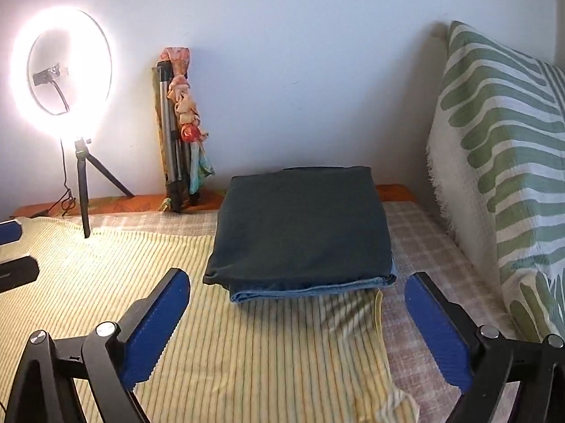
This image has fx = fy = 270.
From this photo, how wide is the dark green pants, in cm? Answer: 24.8 cm
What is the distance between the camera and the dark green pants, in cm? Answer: 37.6 cm
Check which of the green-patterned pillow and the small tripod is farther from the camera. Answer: the small tripod
